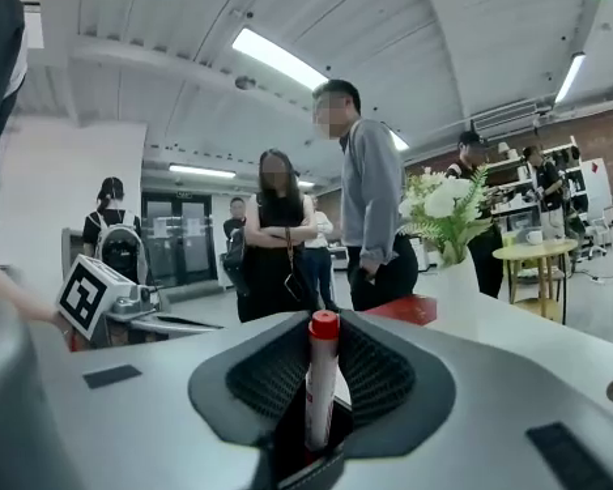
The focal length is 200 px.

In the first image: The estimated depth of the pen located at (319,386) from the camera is 0.11 metres.
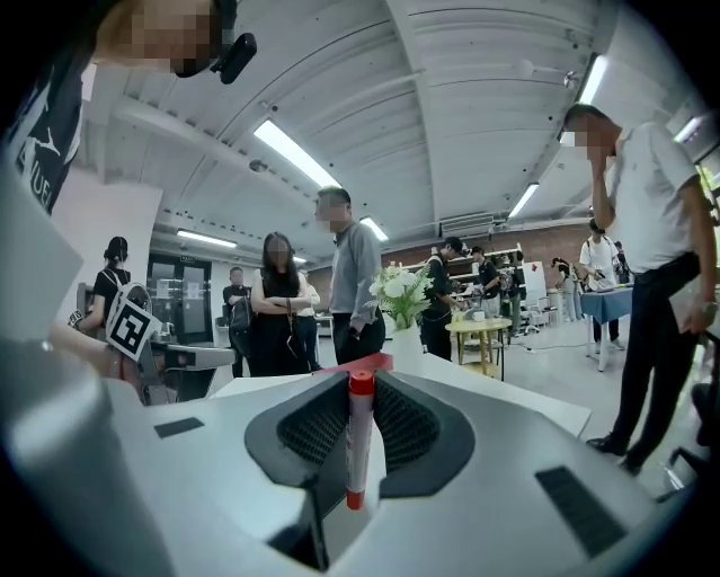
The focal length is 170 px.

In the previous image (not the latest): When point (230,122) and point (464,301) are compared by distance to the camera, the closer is point (464,301).
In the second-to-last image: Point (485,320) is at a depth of 0.35 metres.
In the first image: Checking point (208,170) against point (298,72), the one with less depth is point (298,72).
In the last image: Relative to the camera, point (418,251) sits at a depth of 4.36 metres.
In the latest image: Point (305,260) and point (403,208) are 2.98 metres apart.
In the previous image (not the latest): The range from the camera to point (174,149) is 2.88 metres.
